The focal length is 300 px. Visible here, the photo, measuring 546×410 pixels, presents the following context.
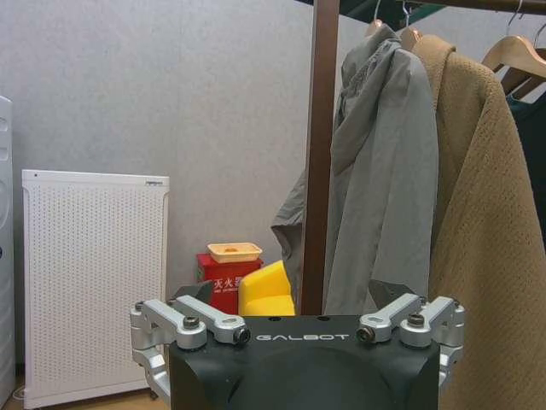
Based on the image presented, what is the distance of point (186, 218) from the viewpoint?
1.863m

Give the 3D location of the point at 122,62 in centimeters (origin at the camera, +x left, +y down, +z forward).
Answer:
(76.5, -78.2, 161.7)

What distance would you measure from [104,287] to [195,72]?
1.285m

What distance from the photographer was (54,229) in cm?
119.3

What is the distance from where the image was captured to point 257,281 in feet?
4.630

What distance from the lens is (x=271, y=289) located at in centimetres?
137.9

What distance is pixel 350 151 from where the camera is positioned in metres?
0.448

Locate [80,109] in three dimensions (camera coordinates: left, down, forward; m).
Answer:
(0.963, -0.509, 1.567)

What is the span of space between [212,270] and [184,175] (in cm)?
66.7

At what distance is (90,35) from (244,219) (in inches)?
52.54

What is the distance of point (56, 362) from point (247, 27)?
205.2 centimetres

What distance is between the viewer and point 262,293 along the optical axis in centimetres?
137.5

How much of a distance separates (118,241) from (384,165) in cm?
122.4

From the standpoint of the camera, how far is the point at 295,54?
2.018m

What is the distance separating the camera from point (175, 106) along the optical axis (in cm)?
175.7

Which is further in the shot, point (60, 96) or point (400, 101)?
point (60, 96)

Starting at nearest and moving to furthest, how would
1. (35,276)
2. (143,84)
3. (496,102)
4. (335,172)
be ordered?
(496,102) → (335,172) → (35,276) → (143,84)

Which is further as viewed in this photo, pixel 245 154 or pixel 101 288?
pixel 245 154

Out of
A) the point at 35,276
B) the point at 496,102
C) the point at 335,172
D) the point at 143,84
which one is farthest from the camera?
the point at 143,84

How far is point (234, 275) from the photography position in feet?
4.822

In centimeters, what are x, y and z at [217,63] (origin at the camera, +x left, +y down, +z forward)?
(27.4, -87.2, 182.5)

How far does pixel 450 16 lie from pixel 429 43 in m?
1.904

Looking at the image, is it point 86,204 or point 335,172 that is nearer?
point 335,172
